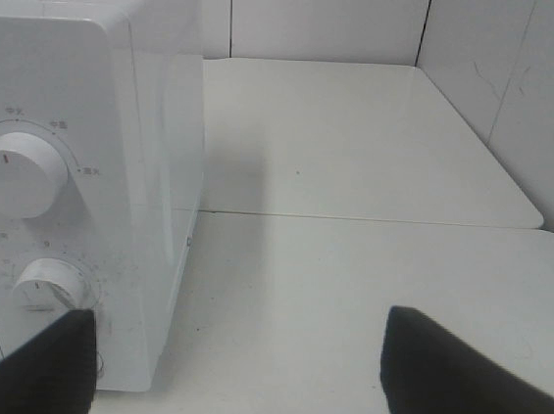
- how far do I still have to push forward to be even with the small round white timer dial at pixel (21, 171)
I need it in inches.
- 4.4 in
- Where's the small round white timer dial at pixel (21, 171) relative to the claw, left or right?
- left
